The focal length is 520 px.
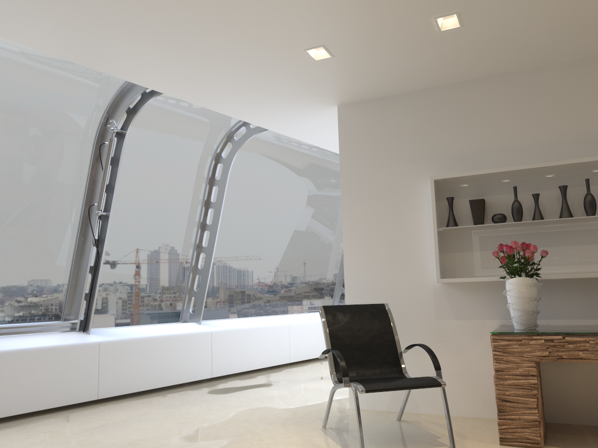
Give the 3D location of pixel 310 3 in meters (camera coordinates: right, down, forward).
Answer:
(0.08, -1.42, 3.32)

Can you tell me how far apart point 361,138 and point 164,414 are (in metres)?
3.17

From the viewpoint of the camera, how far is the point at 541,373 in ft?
13.5

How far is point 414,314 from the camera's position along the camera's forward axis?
4596mm

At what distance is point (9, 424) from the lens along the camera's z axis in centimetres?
450

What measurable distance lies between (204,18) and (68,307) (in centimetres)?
358

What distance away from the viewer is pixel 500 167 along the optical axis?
174 inches

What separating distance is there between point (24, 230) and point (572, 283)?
497 cm

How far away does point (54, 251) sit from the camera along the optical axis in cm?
535

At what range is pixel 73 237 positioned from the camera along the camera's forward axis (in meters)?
5.48

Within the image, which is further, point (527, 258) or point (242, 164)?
point (242, 164)

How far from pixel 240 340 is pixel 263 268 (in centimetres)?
133

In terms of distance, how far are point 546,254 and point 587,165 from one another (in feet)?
2.57

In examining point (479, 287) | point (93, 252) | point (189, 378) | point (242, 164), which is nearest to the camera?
point (479, 287)

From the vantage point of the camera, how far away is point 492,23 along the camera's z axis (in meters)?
3.63

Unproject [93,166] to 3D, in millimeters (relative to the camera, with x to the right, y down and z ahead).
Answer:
(-2169, -608, 5472)

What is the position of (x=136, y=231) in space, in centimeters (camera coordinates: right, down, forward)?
(-190, 9, 606)

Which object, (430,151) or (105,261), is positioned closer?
(430,151)

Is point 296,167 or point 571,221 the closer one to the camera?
point 571,221

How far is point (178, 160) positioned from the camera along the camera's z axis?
20.7 feet

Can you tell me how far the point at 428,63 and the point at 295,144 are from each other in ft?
11.1

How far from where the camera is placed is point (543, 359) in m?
3.44

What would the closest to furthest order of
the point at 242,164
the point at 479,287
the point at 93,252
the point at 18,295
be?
the point at 479,287, the point at 18,295, the point at 93,252, the point at 242,164
